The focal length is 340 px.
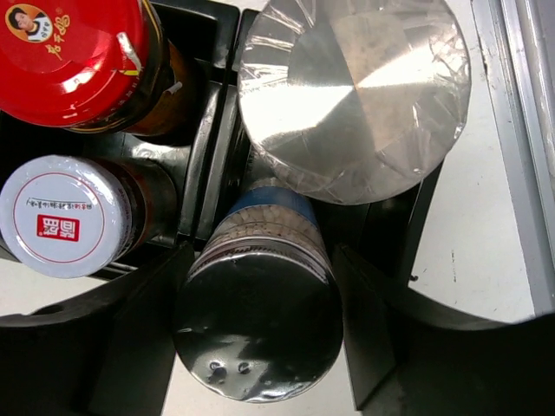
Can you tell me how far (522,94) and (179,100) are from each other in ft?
0.86

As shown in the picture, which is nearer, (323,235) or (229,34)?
(229,34)

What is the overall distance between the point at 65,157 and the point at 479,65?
27.4 centimetres

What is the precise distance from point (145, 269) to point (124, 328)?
0.093 feet

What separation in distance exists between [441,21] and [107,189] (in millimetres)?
150

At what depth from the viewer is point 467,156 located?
253 millimetres

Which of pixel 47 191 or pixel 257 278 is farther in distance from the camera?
pixel 47 191

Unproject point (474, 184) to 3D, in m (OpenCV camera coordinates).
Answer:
(0.150, -0.022, 0.256)

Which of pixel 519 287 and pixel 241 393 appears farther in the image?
pixel 519 287

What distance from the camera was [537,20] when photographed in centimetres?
26.5

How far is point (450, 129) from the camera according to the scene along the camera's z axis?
0.10 meters

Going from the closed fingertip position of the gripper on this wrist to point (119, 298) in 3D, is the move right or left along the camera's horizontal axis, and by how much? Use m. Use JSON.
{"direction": "left", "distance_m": 0.033}

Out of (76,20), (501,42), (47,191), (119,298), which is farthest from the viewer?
(501,42)

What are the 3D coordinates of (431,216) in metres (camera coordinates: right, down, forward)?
(0.118, 0.002, 0.259)

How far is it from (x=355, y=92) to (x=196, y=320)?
0.08 metres

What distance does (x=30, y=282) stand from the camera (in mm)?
270

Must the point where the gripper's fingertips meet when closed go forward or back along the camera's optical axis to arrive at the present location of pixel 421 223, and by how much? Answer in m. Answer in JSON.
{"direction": "forward", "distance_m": 0.034}

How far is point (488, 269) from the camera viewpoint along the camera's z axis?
264mm

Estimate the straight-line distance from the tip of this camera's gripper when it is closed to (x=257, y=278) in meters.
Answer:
0.05

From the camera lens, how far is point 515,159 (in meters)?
0.27

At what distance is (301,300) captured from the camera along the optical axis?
99 mm

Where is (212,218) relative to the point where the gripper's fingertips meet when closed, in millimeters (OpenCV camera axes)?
(-29, -14, 34)

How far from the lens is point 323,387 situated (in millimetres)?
279

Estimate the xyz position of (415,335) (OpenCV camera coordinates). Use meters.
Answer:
(0.025, 0.023, 0.062)

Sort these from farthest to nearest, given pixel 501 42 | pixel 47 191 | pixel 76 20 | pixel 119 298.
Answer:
pixel 501 42 > pixel 47 191 > pixel 76 20 > pixel 119 298

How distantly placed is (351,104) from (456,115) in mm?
31

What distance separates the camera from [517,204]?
0.861ft
